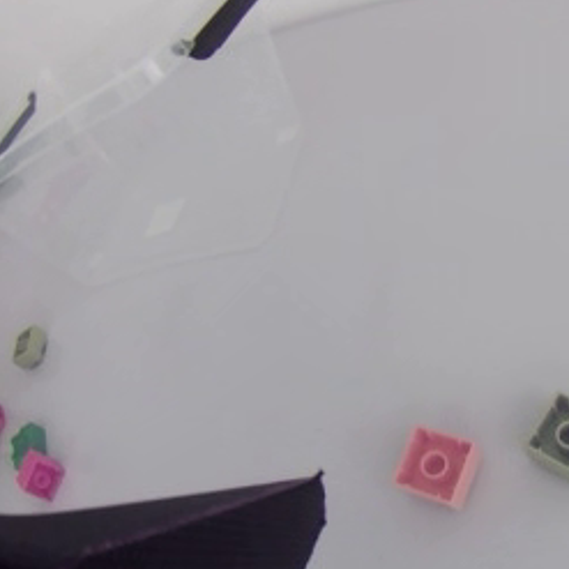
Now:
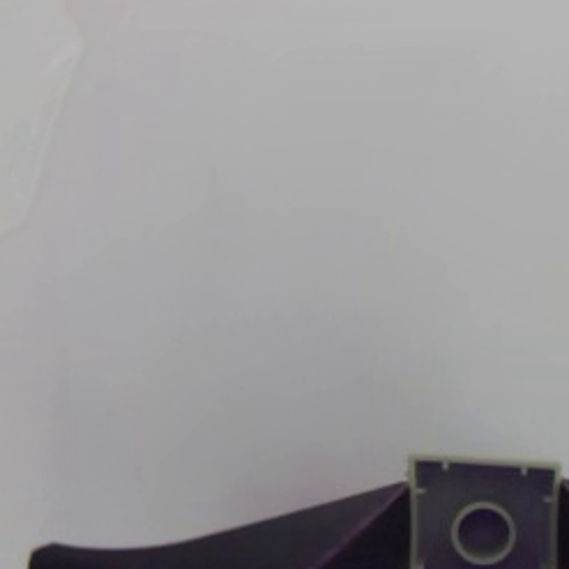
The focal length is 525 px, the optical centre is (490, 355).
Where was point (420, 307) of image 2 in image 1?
[528, 327]
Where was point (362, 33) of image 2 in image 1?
[509, 166]
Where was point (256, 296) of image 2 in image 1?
[434, 312]
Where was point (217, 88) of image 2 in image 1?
[414, 189]
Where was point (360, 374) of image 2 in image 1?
[489, 358]
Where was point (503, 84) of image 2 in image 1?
out of view
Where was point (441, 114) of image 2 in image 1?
[553, 223]
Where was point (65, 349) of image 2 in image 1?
[295, 326]
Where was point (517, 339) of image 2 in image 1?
out of view
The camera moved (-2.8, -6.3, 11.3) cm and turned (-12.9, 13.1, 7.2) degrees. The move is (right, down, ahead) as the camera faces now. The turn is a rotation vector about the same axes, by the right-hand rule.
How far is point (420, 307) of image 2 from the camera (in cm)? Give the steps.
In image 1: (528, 327)
Lens distortion: small
With the camera's turn undone = (528, 327) rotated by (12.9, -13.1, -7.2) degrees = (394, 207)
Parallax in y = 207 - 307 = -100 px
Pixels from centre = 207 - 355 = -148 px
Depth = (focal length × move down - pixels from centre × move ahead) / parallax = (525 × (-6.3) - (-148) × 11.3) / (-100) = (-3307.5 - (-1672.4)) / (-100) = -1635.1 / (-100) = 16.4 cm
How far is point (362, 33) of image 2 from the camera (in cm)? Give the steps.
In image 1: (509, 166)
Lens distortion: too large to triangulate
Depth by eye ≈ 19.2 cm
